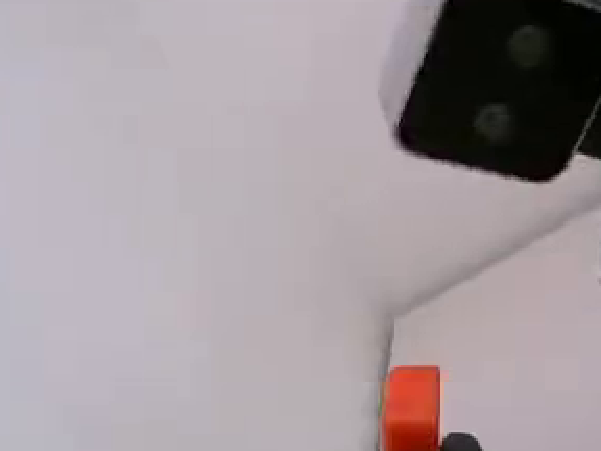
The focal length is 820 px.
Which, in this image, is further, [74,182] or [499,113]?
[74,182]

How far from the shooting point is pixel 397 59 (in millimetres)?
169

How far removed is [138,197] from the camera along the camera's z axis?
811 millimetres

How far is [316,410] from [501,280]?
0.287m

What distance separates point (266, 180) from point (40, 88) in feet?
1.027

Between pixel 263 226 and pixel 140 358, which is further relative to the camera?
pixel 263 226

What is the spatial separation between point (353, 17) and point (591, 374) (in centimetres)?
45.6

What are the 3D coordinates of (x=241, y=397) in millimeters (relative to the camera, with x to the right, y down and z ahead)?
(-52, 157, 769)

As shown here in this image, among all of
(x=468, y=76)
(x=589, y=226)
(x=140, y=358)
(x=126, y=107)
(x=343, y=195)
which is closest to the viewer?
(x=468, y=76)

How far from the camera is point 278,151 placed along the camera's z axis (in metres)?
0.992

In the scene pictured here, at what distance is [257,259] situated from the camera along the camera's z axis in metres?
0.916

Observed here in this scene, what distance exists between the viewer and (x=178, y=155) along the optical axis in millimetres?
902

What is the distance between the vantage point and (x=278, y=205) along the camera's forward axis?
1.021m

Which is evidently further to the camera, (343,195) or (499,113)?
(343,195)

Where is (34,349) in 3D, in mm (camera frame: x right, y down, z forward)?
(-187, 88, 622)

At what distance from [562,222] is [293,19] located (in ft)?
1.340

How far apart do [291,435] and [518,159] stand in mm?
668

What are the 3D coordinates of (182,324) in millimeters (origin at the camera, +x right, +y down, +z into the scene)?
(-104, 89, 764)

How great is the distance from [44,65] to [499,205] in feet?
1.744

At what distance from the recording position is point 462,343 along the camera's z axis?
929 millimetres

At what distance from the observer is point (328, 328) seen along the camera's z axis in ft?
3.138

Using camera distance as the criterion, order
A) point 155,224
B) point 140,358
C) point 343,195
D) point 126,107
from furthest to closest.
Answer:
point 343,195
point 126,107
point 155,224
point 140,358

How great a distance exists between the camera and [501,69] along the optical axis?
158 millimetres
